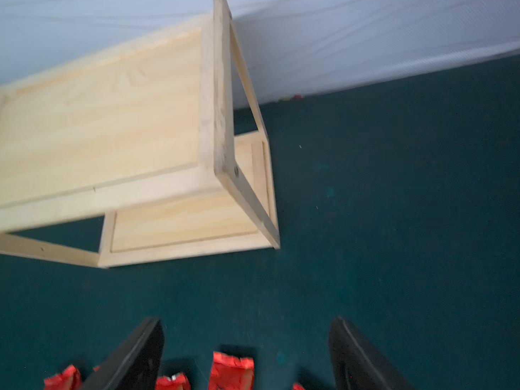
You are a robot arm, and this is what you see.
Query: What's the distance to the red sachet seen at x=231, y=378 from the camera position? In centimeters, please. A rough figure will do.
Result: 29 cm.
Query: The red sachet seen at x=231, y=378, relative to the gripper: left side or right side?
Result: Left.
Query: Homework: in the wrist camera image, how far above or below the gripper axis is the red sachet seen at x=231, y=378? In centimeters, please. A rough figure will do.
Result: 23 cm down.
